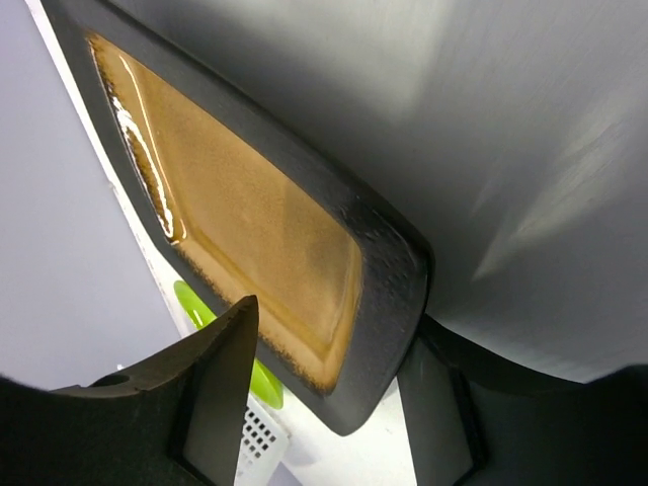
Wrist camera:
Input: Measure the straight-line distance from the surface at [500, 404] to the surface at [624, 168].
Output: 4.9 cm
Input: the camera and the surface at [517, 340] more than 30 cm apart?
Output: No
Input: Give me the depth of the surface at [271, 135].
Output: 10.3 cm
